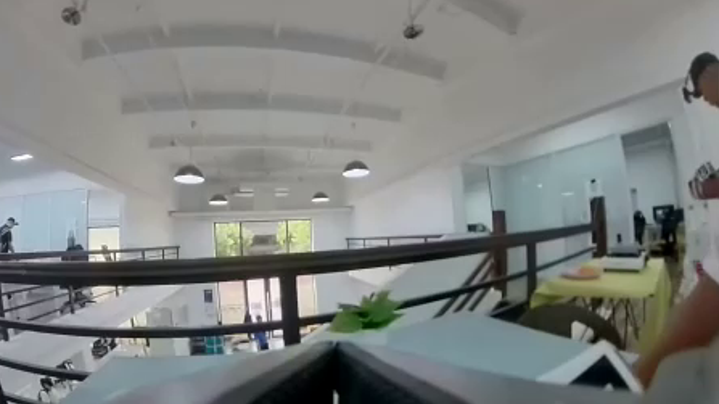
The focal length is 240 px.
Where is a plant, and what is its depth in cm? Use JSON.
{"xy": [367, 314], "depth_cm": 56.1}
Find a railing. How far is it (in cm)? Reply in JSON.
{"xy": [211, 272], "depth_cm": 71.3}
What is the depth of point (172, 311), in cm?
733.8
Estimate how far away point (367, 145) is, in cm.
670.4
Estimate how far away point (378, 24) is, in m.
2.850
